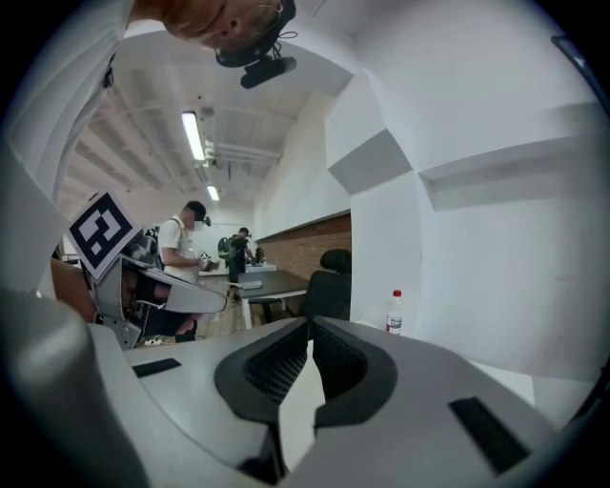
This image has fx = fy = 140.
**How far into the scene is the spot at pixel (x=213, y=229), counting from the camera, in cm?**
It's 413.5 cm away.

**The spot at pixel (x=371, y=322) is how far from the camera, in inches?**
Depth: 25.2 in.

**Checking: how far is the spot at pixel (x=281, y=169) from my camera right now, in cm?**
211.2 cm.

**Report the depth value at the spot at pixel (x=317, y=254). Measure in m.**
It's 1.475 m away.

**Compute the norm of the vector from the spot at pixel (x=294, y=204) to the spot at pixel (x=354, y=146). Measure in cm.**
approx 117.8 cm

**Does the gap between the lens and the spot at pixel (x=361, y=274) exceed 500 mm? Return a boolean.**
true

